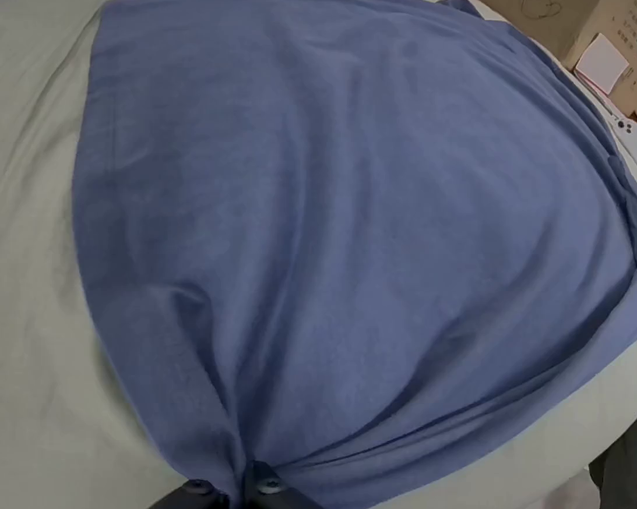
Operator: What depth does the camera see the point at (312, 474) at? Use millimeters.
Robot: 97 mm
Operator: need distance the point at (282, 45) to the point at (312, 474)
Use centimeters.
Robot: 25.0 cm
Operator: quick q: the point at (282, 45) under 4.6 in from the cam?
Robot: No
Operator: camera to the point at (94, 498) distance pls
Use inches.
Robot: 2.8 in
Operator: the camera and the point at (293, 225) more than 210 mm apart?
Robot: No
